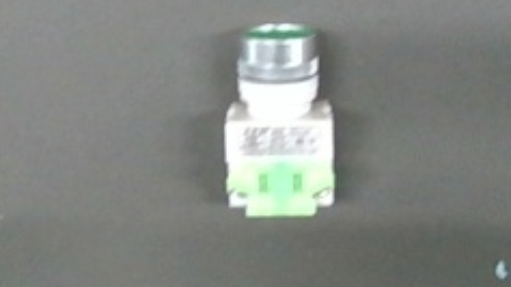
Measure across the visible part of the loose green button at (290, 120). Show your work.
Real size ≈ 3.7 cm
Opposite edges: (225, 120), (333, 120)
Apparent size = 333 - 225 = 108 px
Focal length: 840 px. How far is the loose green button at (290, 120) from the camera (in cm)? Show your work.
Distance = focal length × real size / apparent size = 840 × 3.7 / 108 = 28.8 cm
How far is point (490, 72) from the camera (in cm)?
30.4
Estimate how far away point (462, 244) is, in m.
0.320
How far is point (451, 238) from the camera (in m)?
0.320
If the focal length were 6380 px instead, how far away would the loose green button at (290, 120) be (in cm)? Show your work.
Distance = focal length × real size / apparent size = 6380 × 3.7 / 108 = 218.6 cm
